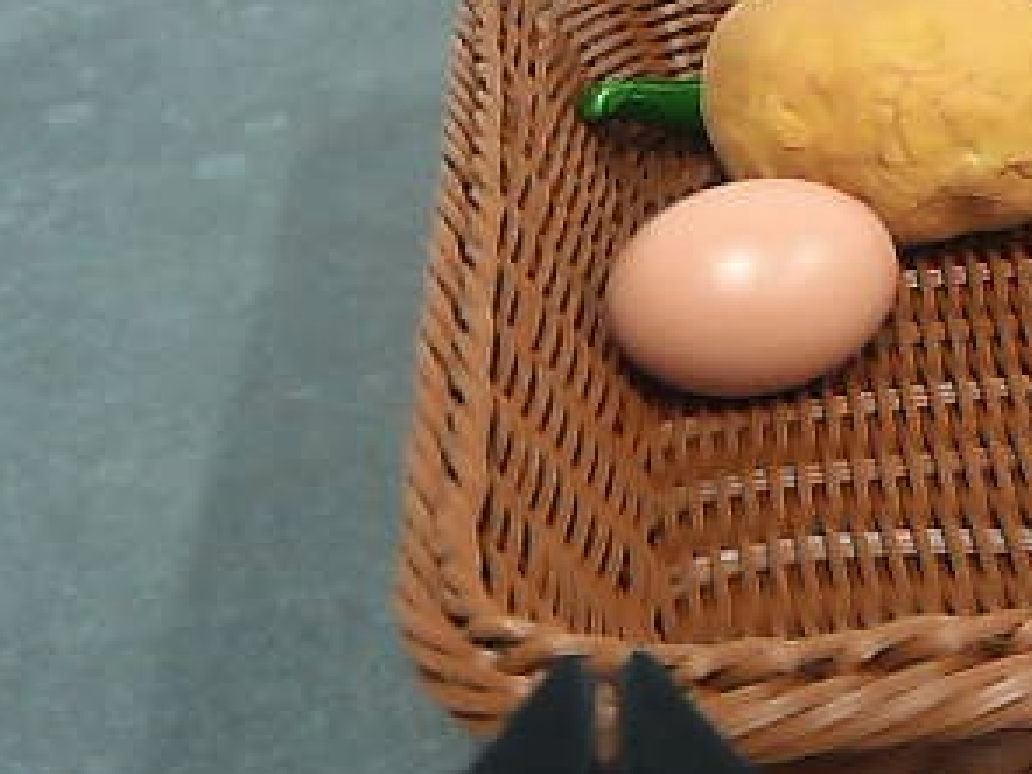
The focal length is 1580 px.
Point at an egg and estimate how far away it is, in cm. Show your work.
Pixel: (750, 285)
Opposite edges: (606, 288), (897, 288)
Span in pixels = 897 − 606 = 291 px
True span ≈ 5.9 cm
Depth = focal length × true span / span in pixels = 1580 × 5.9 / 291 = 32.0 cm
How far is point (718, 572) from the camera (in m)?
0.292
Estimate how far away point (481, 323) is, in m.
0.278
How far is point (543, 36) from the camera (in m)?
0.416
